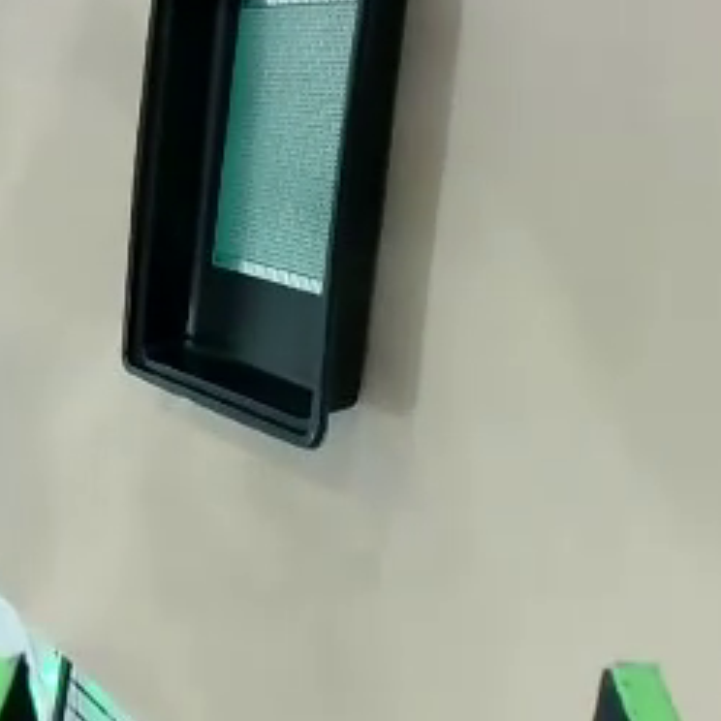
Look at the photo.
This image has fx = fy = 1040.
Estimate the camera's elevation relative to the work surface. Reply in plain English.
The camera is 26.5 centimeters above the work surface.
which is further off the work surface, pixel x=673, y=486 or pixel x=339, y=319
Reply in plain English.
Of pixel x=673, y=486 and pixel x=339, y=319, pixel x=339, y=319 is higher.
